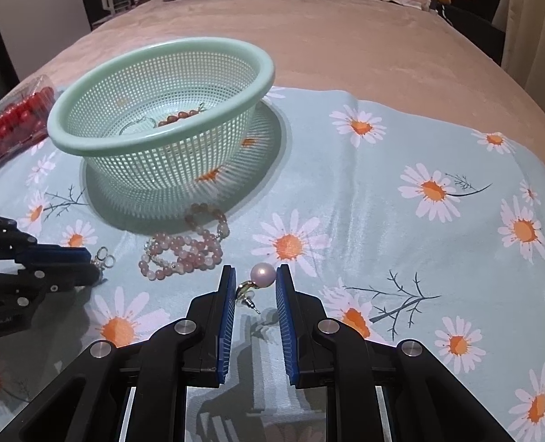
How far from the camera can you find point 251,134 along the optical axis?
0.263 meters

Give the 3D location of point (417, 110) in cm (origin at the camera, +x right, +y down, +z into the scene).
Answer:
(18.0, -13.1, 28.8)

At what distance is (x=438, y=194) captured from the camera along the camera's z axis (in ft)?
0.678

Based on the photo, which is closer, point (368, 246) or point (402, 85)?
point (368, 246)

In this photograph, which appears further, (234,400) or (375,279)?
(375,279)

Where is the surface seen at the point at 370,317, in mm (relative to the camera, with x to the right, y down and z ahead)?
(62, 61, 161)

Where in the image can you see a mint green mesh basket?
(70, 135)

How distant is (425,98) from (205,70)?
0.287m

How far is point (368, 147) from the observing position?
0.789 ft

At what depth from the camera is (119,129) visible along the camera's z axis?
273 millimetres

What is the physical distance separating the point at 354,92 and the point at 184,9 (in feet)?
2.564

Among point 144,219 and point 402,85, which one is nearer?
point 144,219

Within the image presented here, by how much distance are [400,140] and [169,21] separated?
725 millimetres

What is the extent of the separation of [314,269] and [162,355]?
0.437 ft

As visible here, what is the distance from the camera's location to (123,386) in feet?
0.205

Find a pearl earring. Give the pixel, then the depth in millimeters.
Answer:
(262, 274), 125 millimeters

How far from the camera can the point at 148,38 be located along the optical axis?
1.669 feet

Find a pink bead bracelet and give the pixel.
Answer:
(184, 247)

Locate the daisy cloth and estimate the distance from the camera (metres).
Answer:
(432, 244), 0.185 metres

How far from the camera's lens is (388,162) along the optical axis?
22.9 centimetres

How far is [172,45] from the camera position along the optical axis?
0.260 metres
